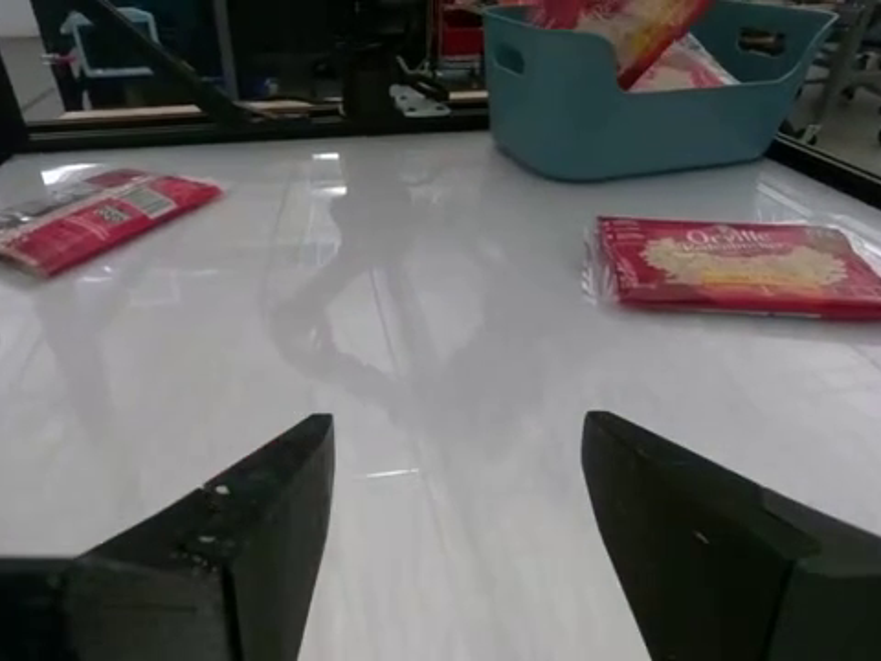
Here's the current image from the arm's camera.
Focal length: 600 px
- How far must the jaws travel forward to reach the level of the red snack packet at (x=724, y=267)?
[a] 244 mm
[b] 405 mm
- a
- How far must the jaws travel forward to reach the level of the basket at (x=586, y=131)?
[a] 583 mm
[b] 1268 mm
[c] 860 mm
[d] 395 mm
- d
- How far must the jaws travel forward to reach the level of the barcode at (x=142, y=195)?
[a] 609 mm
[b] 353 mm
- b
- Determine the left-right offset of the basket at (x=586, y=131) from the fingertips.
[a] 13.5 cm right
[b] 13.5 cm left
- a
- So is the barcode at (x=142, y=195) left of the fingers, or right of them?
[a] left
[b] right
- a
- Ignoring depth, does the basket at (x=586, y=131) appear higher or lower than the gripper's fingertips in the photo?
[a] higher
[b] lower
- a
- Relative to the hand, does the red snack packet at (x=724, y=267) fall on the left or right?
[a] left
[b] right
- b
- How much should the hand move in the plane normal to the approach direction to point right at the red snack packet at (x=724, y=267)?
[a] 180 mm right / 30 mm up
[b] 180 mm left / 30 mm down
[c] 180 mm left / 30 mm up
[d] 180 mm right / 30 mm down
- d
